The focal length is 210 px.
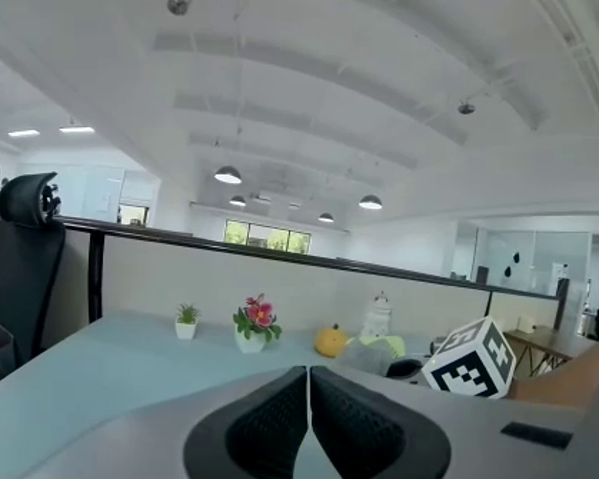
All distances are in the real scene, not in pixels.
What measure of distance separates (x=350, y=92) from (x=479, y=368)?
3.867 meters

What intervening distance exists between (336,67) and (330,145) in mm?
1797

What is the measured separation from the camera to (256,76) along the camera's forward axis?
9.850ft

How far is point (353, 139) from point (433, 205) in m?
2.304

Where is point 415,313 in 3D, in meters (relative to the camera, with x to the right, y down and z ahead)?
(0.494, 0.310, 0.815)

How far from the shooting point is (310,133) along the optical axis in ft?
13.673

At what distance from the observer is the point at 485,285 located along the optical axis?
0.968m

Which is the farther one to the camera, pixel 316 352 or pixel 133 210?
pixel 133 210

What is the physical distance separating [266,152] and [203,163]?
6.030 feet

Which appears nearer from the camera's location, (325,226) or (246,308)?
(246,308)

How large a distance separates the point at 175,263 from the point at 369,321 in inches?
24.03

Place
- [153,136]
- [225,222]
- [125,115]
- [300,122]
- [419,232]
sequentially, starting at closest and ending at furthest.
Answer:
[125,115] < [153,136] < [300,122] < [419,232] < [225,222]

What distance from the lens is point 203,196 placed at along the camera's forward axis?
5.615 metres

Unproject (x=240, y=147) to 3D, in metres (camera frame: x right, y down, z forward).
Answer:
(-1.366, -2.161, 4.851)

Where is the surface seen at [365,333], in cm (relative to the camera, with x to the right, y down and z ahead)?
(19.2, 27.4, 57.5)

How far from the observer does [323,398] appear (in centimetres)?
8.3

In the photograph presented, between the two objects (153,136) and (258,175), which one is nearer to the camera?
(153,136)

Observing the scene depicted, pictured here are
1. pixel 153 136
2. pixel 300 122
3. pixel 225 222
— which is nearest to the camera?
pixel 153 136

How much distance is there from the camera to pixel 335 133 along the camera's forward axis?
4156 millimetres

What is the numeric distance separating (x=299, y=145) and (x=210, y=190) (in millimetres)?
2720

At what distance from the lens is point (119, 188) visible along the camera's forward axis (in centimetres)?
396.5

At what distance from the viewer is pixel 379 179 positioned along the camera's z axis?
5461 mm

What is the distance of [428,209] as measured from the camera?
4549mm
